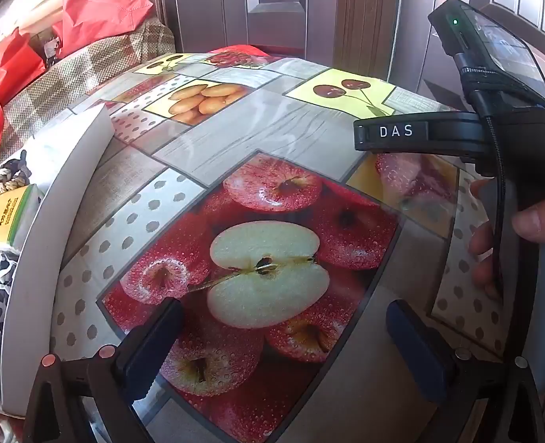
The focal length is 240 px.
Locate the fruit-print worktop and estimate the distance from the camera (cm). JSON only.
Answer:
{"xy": [216, 135], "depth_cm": 21.0}

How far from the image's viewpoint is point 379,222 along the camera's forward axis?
0.463ft

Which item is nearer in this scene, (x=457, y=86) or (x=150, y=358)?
(x=150, y=358)

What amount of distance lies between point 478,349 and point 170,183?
0.231 meters

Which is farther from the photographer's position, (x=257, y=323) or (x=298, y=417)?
(x=257, y=323)

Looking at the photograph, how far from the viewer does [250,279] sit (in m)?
0.122

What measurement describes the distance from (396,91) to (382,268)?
0.267 meters

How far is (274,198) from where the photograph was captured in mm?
156

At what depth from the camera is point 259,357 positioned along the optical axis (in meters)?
0.097

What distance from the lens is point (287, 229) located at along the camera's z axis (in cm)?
14.0

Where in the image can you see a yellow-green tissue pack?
[9, 223]

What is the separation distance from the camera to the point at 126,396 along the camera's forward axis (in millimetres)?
50

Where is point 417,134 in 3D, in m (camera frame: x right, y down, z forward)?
(0.072, -0.045, 0.101)

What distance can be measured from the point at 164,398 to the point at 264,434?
0.049 m

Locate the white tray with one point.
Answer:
(47, 230)

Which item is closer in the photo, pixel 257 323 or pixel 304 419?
pixel 304 419

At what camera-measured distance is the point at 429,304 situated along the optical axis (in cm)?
10.6

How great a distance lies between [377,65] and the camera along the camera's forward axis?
1.199 feet

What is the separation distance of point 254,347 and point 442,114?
5.46 inches

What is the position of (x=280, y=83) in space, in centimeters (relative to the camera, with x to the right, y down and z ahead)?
(0.9, -17.8, 27.8)
